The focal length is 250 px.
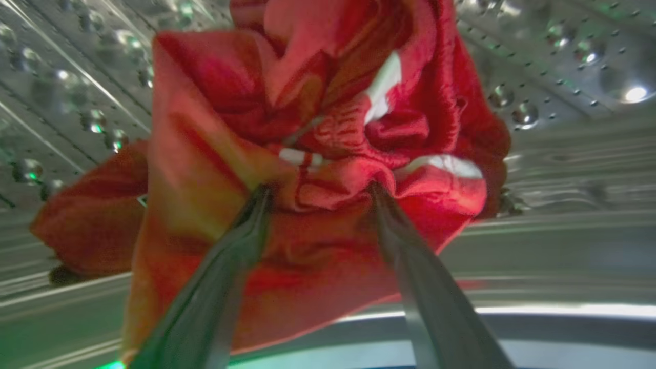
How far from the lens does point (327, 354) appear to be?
17.8 cm
